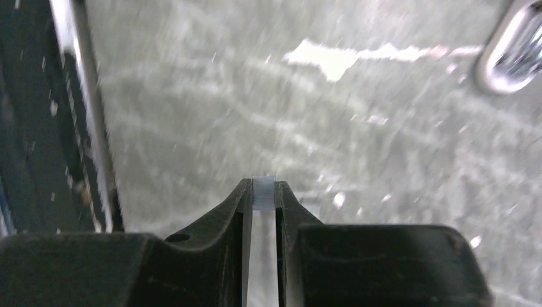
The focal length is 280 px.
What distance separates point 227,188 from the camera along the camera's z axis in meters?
0.166

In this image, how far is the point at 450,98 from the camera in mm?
155

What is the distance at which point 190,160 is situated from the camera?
0.531ft

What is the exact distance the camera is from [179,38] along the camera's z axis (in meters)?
0.146

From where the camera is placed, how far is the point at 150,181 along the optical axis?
16.5 centimetres

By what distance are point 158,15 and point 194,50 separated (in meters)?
0.025

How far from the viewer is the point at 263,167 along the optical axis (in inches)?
6.43

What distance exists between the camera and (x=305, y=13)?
14.4 centimetres

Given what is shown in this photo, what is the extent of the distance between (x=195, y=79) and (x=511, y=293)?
247 mm

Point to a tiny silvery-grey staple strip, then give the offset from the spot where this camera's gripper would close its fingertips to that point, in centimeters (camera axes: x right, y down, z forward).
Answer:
[263, 197], offset (-0.2, 0.7, 0.7)

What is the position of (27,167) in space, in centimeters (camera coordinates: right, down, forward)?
(-14.5, 0.9, 16.0)

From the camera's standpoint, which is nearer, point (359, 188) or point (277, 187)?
point (277, 187)

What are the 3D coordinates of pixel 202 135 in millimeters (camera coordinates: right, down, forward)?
(-42, -9, 159)

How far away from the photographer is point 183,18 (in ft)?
0.473

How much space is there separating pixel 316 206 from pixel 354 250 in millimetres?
140

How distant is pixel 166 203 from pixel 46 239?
142mm
